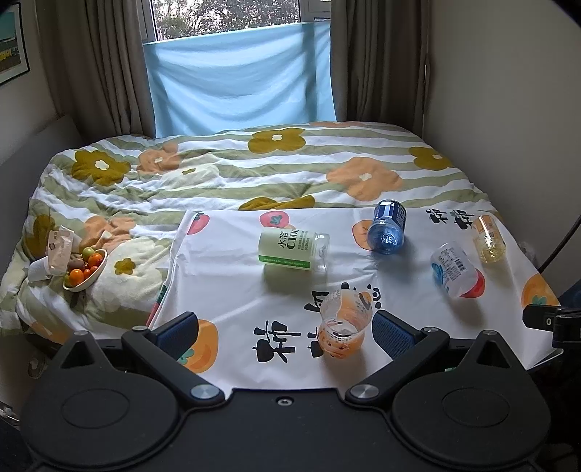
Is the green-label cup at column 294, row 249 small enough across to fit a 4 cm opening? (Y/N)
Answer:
N
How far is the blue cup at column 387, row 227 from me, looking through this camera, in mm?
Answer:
The depth is 427 mm.
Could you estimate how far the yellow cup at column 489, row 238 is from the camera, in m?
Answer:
It's 0.41 m away.
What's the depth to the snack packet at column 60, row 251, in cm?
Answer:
Roughly 67 cm from the viewpoint.
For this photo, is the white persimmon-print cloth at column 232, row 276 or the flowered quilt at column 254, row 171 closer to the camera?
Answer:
The closer one is the white persimmon-print cloth.
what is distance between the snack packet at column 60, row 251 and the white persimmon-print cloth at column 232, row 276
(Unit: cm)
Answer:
Straight line: 70 cm.
